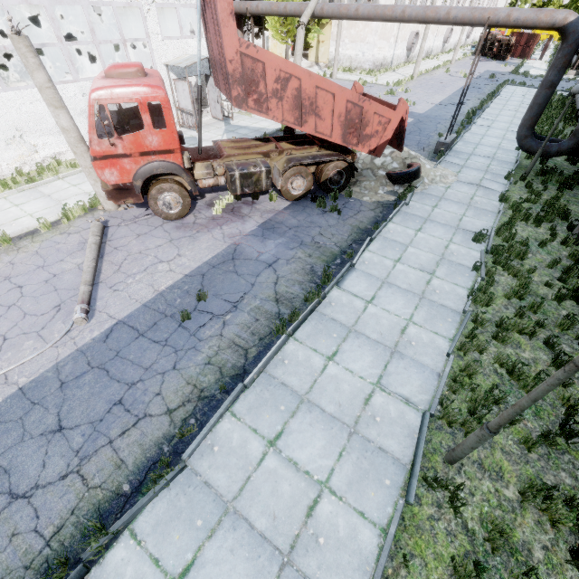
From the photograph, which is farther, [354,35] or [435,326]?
[354,35]

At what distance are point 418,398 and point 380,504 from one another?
1943 millimetres

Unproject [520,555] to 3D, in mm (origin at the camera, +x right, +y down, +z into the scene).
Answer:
(3119, 3595, 3906)

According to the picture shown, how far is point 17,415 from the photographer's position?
5059mm

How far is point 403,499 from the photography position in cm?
420

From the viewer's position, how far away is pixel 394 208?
10.6 m

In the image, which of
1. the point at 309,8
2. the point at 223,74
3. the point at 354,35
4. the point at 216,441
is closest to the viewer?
the point at 216,441

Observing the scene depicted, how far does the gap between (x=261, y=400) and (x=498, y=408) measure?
4371 millimetres

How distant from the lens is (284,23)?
813 inches

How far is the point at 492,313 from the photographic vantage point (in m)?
7.05

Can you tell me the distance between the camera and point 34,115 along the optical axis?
1164cm

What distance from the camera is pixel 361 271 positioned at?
7.98 m

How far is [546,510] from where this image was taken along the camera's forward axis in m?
4.27

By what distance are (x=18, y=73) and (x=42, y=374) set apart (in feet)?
81.5

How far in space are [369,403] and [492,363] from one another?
2.83 metres

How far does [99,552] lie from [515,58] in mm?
72240

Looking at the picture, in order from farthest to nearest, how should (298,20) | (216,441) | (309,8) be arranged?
(298,20) → (309,8) → (216,441)

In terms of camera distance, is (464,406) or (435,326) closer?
(464,406)

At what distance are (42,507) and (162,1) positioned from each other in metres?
19.4

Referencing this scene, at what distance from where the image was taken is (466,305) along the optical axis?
702 cm

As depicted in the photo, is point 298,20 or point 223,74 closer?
point 223,74

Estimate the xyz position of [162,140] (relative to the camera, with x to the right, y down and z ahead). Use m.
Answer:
(-3.48, -4.07, 7.93)

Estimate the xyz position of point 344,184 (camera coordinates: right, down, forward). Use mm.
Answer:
(2084, -4013, 11023)
